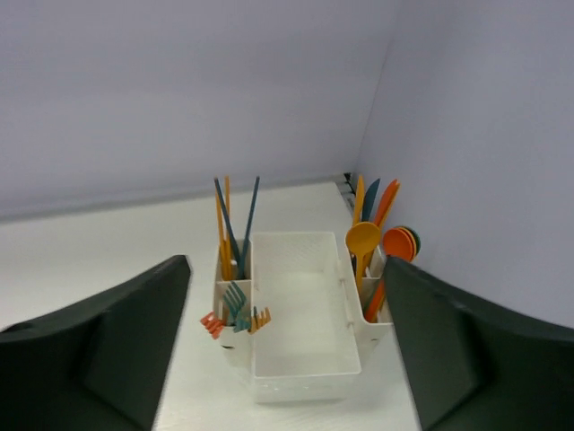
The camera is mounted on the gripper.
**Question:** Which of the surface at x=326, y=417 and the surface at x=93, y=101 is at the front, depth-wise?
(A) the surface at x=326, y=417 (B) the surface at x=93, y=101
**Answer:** A

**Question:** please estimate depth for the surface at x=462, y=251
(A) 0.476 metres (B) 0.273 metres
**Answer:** A

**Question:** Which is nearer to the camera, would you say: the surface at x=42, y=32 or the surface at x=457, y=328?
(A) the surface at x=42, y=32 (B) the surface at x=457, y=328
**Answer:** B

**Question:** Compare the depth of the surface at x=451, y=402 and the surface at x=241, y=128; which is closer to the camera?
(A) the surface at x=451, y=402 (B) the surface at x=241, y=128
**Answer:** A

